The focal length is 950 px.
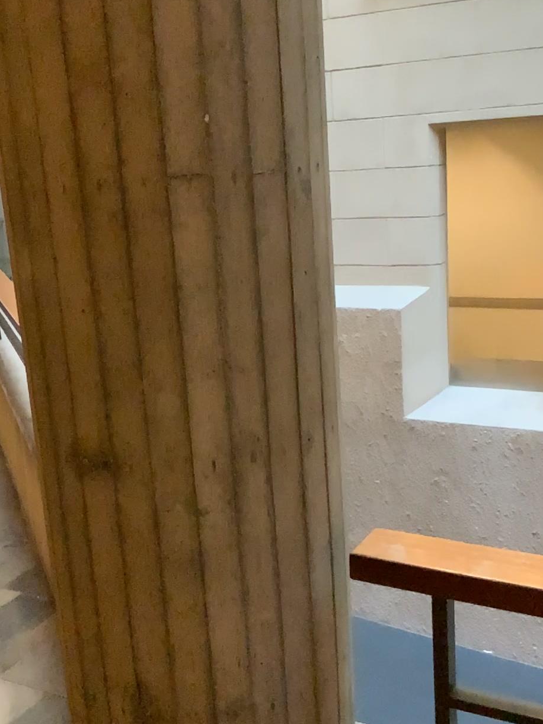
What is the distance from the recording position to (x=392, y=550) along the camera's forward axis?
4.99ft

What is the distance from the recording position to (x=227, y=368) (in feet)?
4.65

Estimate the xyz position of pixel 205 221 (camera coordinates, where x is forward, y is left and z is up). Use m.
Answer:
(1.36, 0.09, 0.20)

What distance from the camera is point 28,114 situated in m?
1.38

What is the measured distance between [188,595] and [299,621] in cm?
21

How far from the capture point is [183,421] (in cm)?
141

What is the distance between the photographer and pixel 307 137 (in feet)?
4.86

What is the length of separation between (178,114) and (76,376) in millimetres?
422

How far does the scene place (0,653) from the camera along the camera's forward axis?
3.03m

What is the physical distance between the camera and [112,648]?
5.08 ft

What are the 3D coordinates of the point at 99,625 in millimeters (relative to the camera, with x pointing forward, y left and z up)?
(1543, 283, -432)

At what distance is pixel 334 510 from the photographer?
1.57m

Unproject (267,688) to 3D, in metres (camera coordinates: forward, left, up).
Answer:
(1.56, 0.01, -0.53)

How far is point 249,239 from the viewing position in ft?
4.56

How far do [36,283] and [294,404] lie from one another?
44 cm
